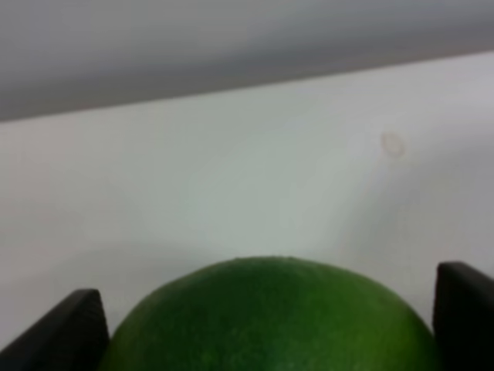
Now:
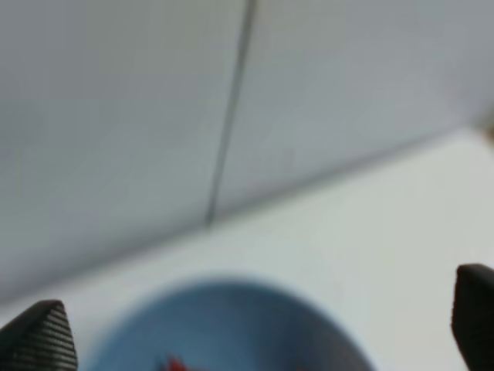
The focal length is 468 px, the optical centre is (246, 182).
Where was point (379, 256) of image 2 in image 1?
out of view
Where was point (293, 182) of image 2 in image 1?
out of view
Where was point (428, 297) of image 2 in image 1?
out of view
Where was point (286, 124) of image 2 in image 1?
out of view
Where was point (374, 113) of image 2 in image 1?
out of view
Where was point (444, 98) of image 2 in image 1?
out of view
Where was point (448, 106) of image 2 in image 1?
out of view
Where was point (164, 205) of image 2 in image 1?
out of view
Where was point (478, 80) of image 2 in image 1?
out of view
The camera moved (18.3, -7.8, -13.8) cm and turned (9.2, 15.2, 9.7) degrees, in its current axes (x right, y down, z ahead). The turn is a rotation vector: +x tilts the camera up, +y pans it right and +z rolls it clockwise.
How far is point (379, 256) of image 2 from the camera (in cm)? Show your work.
Same point in image 1: out of view, so can't triangulate
Depth by eye ≈ 51.1 cm
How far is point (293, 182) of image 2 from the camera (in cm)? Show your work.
Same point in image 1: out of view, so can't triangulate
Depth by eye ≈ 53.4 cm
